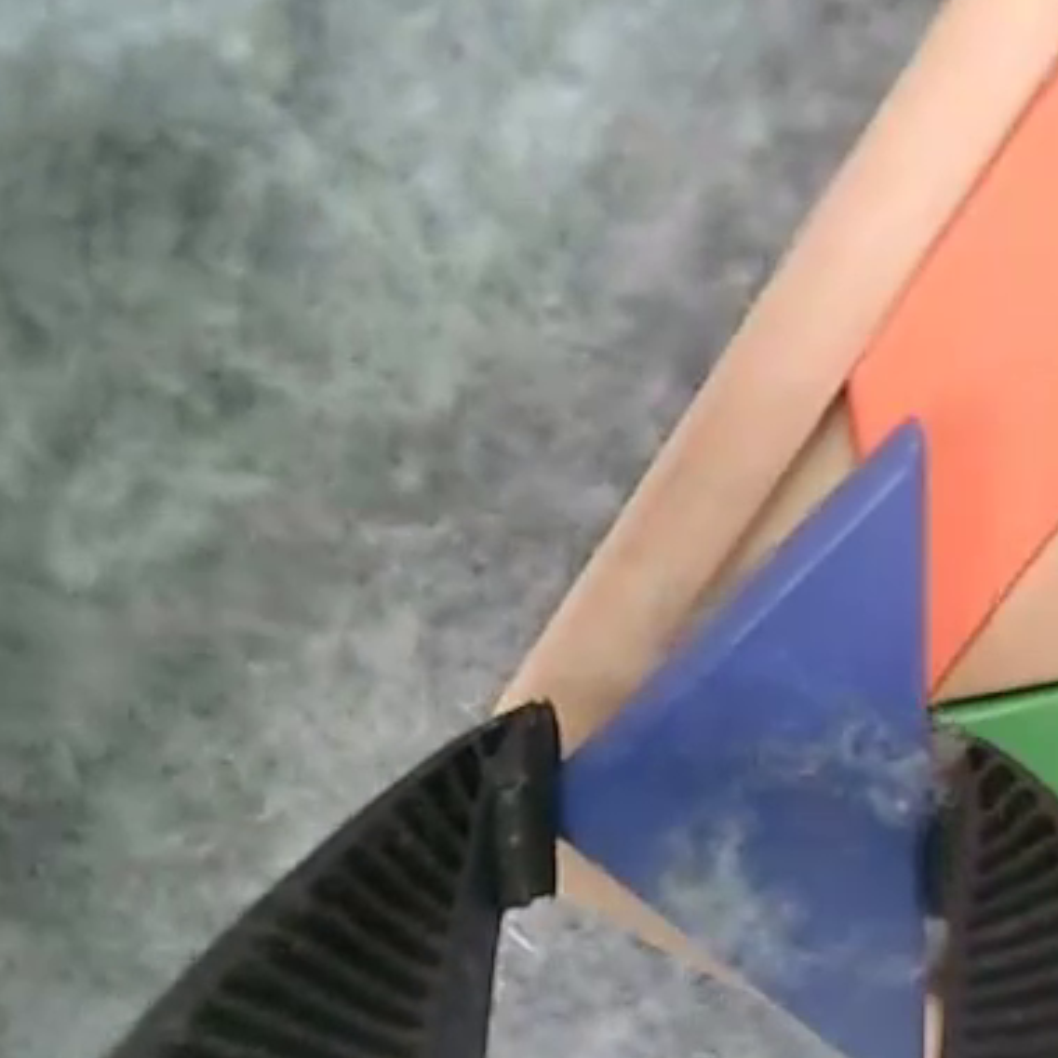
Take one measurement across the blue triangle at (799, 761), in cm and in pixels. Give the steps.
True span ≈ 3.3 cm
Edges: (571, 756), (923, 765)
Apparent span = sqrt((923 - 571)^2 + (765 - 756)^2) = 352 px
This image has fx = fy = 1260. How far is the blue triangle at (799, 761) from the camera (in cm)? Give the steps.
Depth = focal length * true span / apparent span = 1260 * 3.3 / 352 = 11.8 cm
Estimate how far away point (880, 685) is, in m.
0.113
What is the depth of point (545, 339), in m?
0.128
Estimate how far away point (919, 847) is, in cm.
11.5
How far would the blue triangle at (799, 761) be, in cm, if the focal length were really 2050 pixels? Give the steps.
Depth = focal length * true span / apparent span = 2050 * 3.3 / 352 = 19.2 cm
